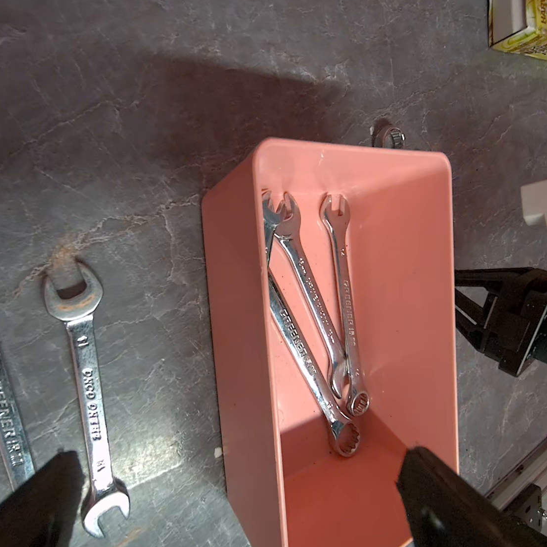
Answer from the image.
1. How far forward, along the gripper's axis, is the smaller double open-end wrench from the tips of the jaws? I need it in metres.
0.082 m.
2. is the gripper right of the smaller double open-end wrench
Return a boolean.
True
